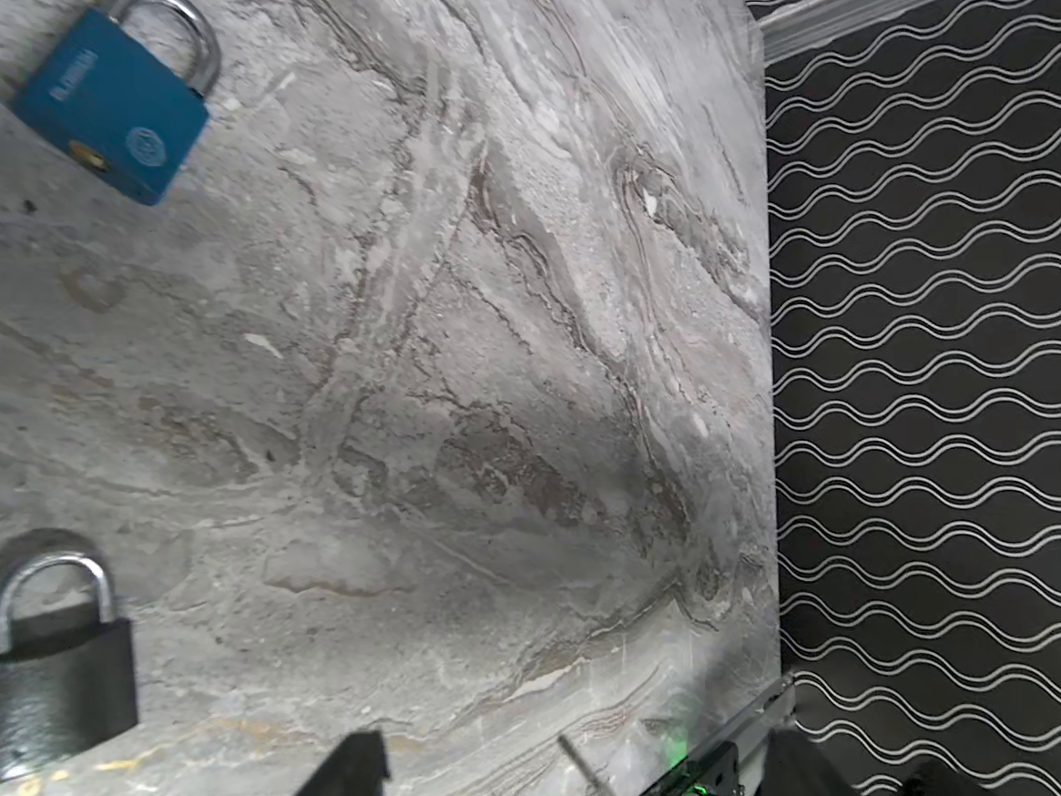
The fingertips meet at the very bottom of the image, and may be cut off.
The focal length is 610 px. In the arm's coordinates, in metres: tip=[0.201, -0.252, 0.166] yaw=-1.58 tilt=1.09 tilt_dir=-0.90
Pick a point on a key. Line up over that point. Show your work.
Key: pixel (594, 780)
Spot straight below the gripper: (143, 638)
Offset right in the picture ≈ 0.232 m
Offset up in the picture ≈ -0.115 m
Picture right, in the arm's axes = (cos(yaw), sin(yaw)) = (cos(-1.58), sin(-1.58)) = (-0.009, -1.000)
Picture up, in the arm's axes = (-sin(yaw), cos(yaw)) = (1.000, -0.009)
Move = offset right × picture right + offset up × picture up = 0.232 × (-0.009, -1.000) + (-0.115) × (1.000, -0.009) = (-0.117, -0.231) m
New position = tip + move = (0.201, -0.252) + (-0.117, -0.231) = (0.084, -0.483) m
Distance to move = √((-0.117)² + (-0.231)²) = 0.259 m
Lined up before the move (within 0.02 m)? 0.259 ≥ 0.02, so no
